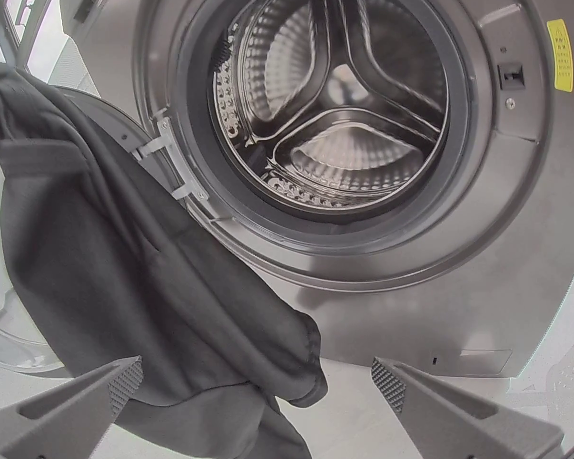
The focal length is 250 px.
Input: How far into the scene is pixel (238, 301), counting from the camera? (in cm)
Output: 16.8
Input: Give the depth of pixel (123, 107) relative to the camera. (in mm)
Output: 304
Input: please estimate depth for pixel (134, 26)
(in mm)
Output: 216
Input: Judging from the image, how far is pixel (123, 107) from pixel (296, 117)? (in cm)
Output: 34.9
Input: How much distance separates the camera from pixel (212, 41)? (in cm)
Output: 23.8
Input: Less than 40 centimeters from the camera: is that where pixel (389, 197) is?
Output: yep
